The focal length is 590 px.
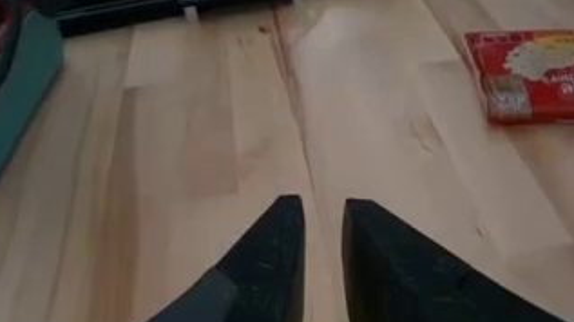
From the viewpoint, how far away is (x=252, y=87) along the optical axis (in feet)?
1.55

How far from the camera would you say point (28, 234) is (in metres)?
0.38

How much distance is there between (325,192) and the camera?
374 millimetres

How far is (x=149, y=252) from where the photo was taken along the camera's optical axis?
0.36 metres

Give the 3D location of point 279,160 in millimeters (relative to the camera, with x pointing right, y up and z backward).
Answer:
(-5, 1, -404)

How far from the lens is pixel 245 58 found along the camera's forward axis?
1.669 ft

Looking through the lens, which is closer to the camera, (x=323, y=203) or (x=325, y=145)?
(x=323, y=203)

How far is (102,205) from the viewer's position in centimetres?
39.3

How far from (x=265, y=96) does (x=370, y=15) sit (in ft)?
0.48

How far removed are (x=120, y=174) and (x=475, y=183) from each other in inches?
9.42

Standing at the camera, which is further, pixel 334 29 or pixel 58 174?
pixel 334 29

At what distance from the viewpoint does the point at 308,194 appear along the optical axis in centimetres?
37.6

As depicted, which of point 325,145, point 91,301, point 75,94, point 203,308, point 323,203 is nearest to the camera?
point 203,308

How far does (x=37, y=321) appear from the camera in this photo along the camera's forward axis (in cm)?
33.0

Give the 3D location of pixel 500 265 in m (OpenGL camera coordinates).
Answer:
(0.114, -0.055, -0.318)

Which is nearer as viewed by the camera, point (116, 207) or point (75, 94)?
point (116, 207)

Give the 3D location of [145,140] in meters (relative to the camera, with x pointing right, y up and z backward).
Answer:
(-0.106, 0.016, -0.440)

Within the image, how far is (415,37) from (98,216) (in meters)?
0.29

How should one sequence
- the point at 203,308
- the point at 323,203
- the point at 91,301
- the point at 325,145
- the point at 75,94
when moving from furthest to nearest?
the point at 75,94
the point at 325,145
the point at 323,203
the point at 91,301
the point at 203,308

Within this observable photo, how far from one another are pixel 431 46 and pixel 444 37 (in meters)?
0.02

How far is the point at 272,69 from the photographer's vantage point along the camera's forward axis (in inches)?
19.30

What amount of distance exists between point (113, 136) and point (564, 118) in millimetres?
323

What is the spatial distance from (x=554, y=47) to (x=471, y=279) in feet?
1.34
